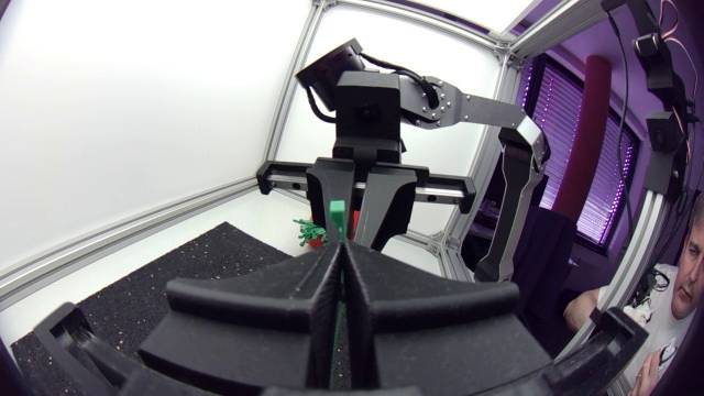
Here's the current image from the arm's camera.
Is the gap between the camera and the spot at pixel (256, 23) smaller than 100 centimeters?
yes
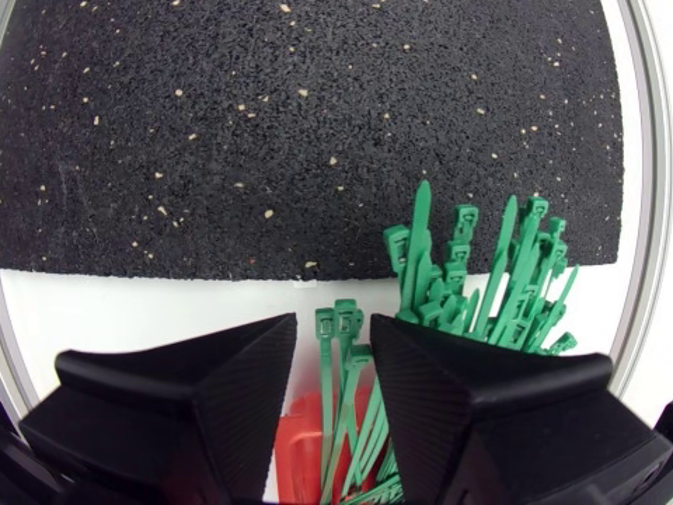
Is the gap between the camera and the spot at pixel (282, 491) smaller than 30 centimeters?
yes
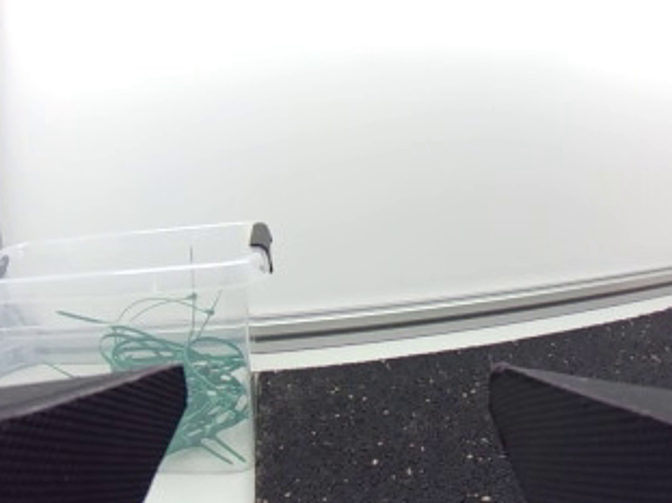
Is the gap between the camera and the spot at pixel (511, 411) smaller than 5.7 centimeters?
no
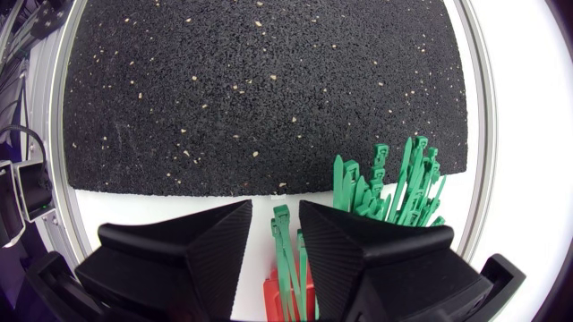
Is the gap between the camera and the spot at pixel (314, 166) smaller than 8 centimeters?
no
